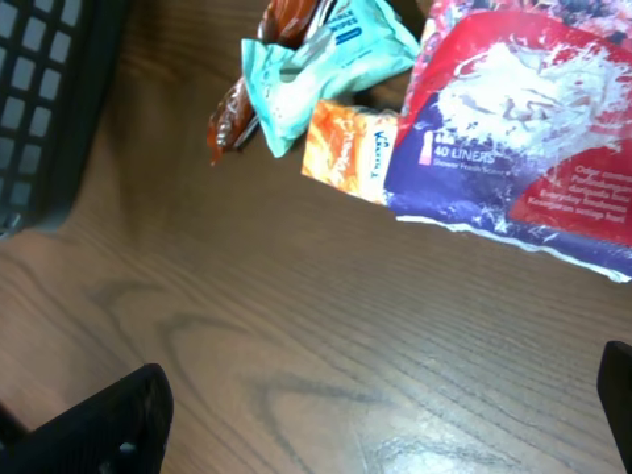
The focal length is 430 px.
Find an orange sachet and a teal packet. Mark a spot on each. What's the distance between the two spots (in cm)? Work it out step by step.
Orange sachet: pixel (348, 149), depth ≈ 25.9 cm
Teal packet: pixel (329, 66), depth ≈ 26.6 cm
Gap in the image plane ≈ 5.5 cm
Depth gap = 26.6 − 25.9 = 0.7 cm
Distance = √(gap in the image plane² + depth gap²) = √(5.5² + 0.7²) = 5.5 cm
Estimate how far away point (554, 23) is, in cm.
18.9
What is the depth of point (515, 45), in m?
0.193
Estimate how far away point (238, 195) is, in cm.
33.9
